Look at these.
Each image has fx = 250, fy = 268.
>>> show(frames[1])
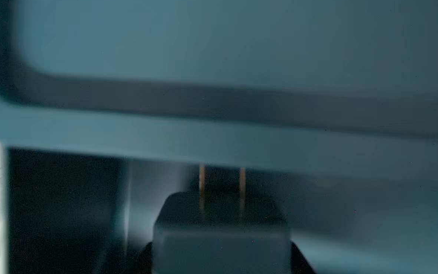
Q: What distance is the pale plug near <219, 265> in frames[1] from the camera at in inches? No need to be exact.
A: about 3in
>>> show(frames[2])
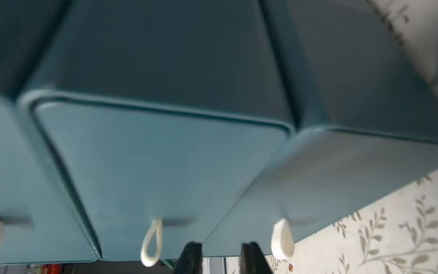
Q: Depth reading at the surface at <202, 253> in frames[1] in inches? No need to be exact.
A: about 3in
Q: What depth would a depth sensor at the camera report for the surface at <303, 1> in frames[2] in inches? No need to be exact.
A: about 4in
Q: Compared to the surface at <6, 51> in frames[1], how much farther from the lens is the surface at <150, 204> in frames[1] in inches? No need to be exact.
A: about 3in
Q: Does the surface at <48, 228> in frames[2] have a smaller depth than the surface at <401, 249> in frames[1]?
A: no
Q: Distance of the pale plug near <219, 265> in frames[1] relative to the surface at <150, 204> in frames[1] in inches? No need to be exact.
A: about 2in
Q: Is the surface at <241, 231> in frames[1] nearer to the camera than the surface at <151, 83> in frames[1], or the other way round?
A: the surface at <151, 83> in frames[1]
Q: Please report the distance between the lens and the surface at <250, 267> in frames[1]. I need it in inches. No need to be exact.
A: about 3in
